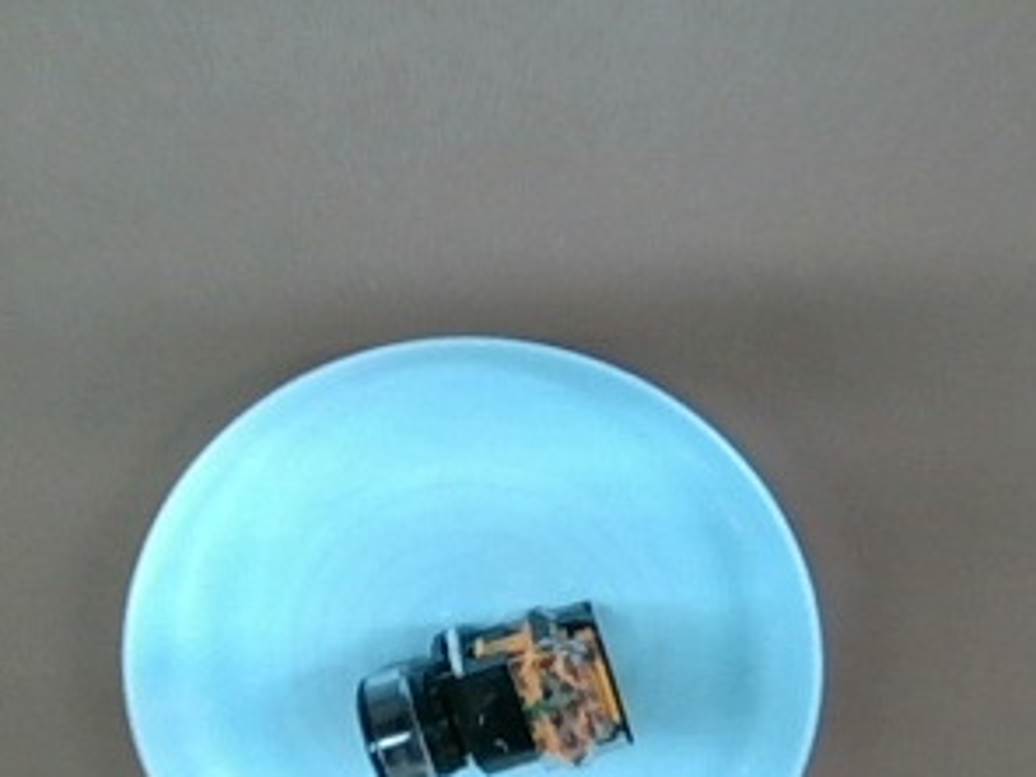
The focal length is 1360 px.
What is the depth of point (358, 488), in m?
0.355
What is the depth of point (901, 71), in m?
0.330
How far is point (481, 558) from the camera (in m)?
0.363
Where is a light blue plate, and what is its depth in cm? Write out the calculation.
Location: (418, 488)
Edge pixels: (124, 661), (820, 661)
Apparent size = 820 - 124 = 696 px
Real size ≈ 18.4 cm
Depth = focal length · real size / apparent size = 1360 · 18.4 / 696 = 36.0 cm
